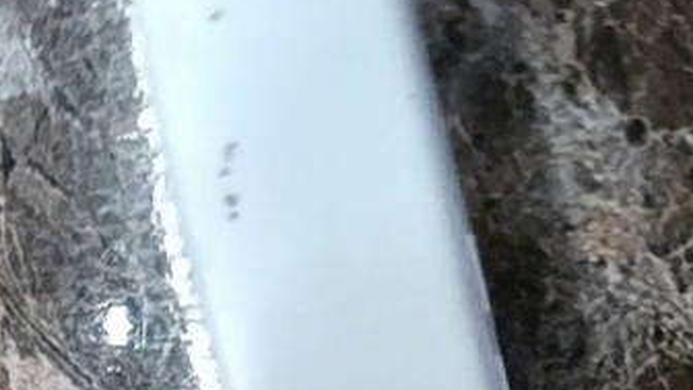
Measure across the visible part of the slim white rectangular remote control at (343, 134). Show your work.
Actual span ≈ 2.8 cm
Opposite edges: (170, 178), (438, 111)
Span in pixels = √((438 - 170)² + (178 - 111)²) = 276 px
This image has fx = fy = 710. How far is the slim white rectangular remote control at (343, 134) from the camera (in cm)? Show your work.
Distance from the camera = focal length · actual span / span in pixels = 710 · 2.8 / 276 = 7.2 cm
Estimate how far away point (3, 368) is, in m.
0.10
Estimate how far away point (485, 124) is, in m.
0.09
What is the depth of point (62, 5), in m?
0.10
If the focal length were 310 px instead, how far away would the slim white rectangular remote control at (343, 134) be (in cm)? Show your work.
Distance from the camera = focal length · actual span / span in pixels = 310 · 2.8 / 276 = 3.1 cm
